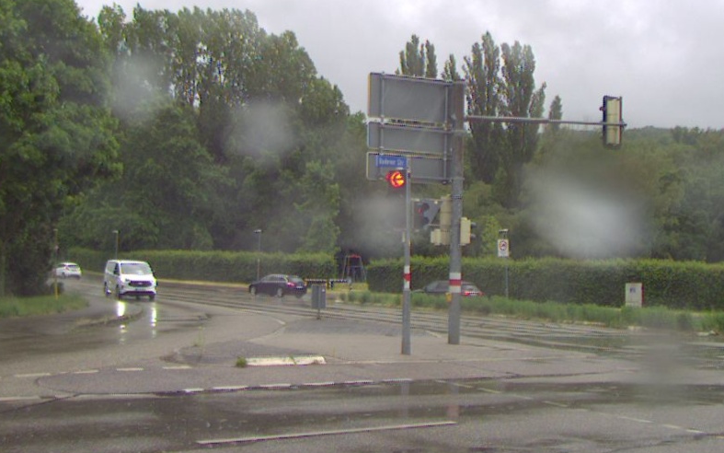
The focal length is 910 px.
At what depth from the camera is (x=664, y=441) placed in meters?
8.54

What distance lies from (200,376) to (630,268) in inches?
1715

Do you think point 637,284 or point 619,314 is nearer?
point 619,314

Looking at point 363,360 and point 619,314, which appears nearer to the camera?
point 363,360

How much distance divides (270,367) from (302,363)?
91 centimetres

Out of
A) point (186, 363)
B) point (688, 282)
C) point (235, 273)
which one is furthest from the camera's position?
point (235, 273)

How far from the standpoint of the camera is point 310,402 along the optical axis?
10291mm

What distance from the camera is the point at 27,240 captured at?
4370cm

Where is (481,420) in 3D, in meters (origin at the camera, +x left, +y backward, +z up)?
(-1.21, -9.31, -1.91)

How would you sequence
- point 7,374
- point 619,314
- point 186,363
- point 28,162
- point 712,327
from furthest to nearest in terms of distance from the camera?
point 619,314 → point 712,327 → point 28,162 → point 186,363 → point 7,374

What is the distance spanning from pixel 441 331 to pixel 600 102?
7.34 meters

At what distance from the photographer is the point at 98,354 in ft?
48.8

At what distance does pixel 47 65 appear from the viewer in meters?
29.3

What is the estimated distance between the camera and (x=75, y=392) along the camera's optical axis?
10919 mm

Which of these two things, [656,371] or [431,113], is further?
[431,113]

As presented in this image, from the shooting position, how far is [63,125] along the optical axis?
28263 mm

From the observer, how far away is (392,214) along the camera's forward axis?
17774 millimetres

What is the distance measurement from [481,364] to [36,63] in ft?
63.8

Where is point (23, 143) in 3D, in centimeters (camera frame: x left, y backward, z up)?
(1024, -2677, 241)

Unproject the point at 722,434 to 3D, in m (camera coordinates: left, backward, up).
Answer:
(-3.45, -8.94, -1.92)

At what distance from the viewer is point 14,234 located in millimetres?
45703

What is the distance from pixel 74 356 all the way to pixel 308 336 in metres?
5.99

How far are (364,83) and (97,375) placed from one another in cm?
1099
